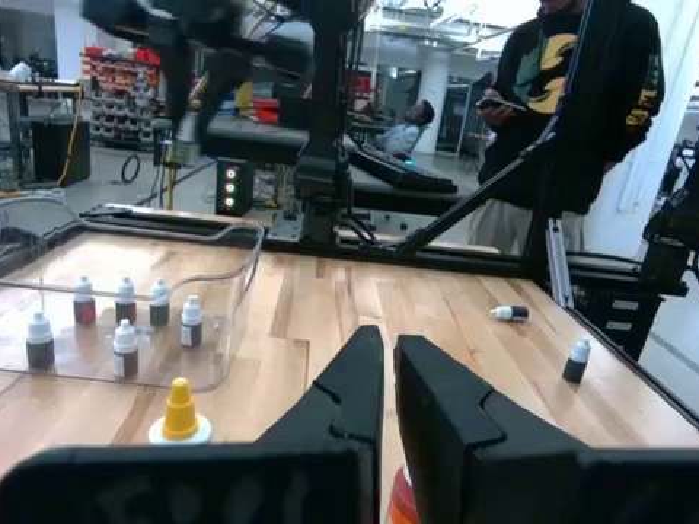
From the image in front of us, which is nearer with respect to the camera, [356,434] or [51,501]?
[51,501]

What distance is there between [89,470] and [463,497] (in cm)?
4.5

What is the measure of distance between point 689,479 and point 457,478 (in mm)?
32

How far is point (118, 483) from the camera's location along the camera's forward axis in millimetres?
35

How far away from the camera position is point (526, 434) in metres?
0.060

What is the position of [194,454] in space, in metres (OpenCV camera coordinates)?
(-0.011, 0.014, 0.034)

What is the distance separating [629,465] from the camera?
35 mm

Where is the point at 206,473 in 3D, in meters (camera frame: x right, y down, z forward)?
(-0.011, 0.016, 0.035)

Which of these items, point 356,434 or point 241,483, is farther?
point 356,434

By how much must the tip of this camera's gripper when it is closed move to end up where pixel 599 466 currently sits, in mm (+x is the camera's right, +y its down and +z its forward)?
(9, -5, -74)

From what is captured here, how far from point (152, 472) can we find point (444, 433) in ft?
0.145

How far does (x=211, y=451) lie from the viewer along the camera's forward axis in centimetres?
3.5

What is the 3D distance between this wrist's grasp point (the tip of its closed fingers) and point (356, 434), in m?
0.052

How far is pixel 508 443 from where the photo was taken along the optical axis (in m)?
0.058

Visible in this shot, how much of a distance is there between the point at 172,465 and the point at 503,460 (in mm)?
35

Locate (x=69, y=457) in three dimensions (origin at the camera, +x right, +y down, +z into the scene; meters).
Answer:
(-0.021, 0.014, 0.034)

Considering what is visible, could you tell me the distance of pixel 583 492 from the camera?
36 mm

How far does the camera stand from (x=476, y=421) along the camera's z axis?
64mm

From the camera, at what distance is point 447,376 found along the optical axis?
79 millimetres

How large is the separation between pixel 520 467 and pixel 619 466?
1.3 centimetres

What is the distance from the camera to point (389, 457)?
31.5cm

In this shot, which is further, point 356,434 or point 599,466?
point 356,434
